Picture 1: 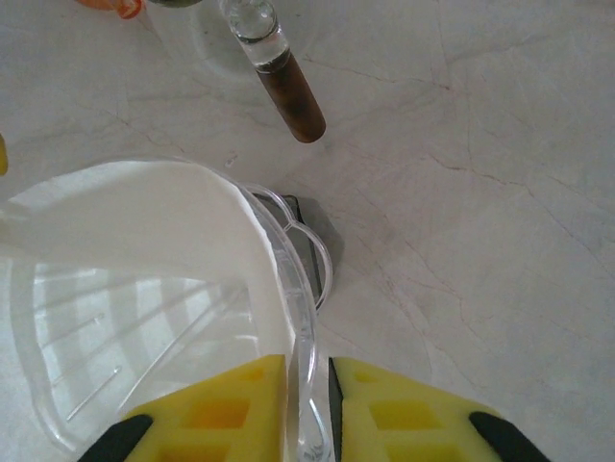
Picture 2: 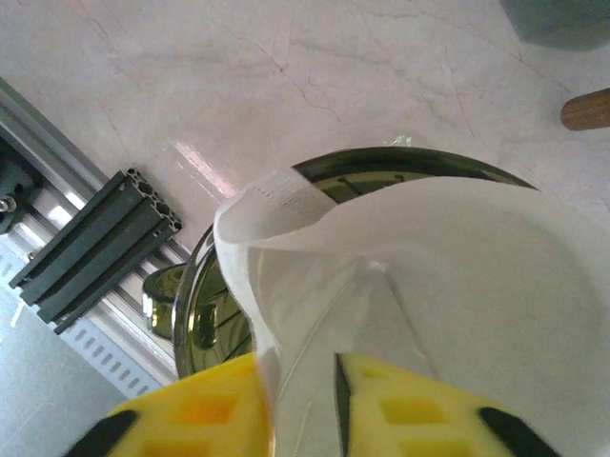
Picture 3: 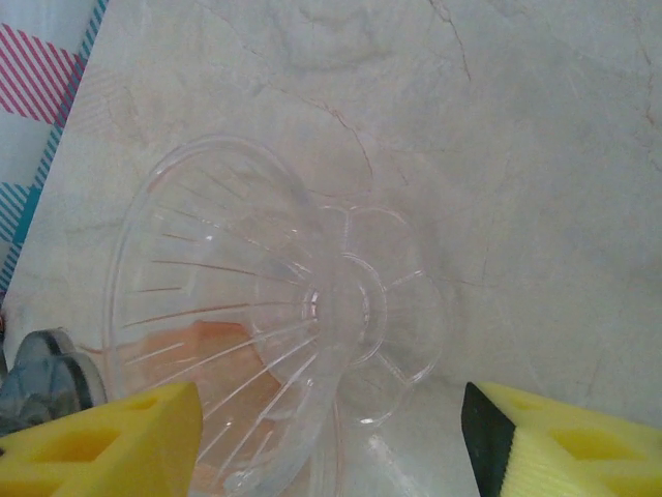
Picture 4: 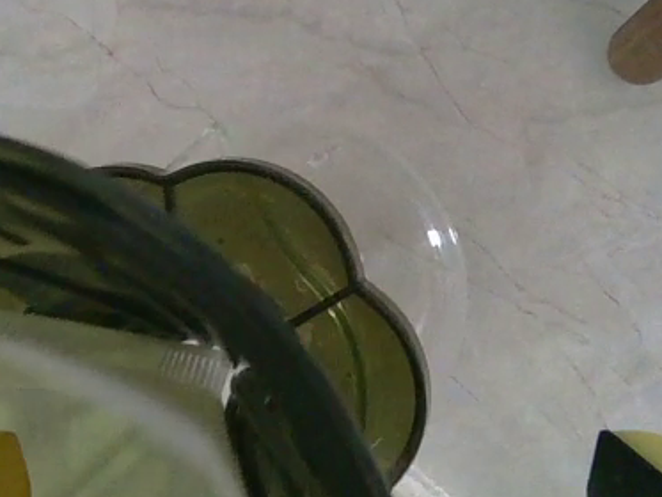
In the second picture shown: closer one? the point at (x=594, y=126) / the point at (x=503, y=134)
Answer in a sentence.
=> The point at (x=594, y=126) sits closer.
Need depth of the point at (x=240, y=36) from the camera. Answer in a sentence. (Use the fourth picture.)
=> It's 0.243 metres away.
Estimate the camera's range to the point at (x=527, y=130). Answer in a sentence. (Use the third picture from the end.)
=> It's roughly 0.235 metres from the lens.
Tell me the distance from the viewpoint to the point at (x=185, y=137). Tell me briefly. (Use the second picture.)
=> Estimated at 0.274 metres.
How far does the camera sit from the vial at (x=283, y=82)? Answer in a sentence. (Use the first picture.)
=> The vial at (x=283, y=82) sits about 0.189 metres away.
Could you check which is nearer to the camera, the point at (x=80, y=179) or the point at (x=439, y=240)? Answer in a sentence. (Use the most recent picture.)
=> It's the point at (x=80, y=179).
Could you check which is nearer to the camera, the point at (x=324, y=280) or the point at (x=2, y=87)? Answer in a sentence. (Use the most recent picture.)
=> The nearer one is the point at (x=324, y=280).
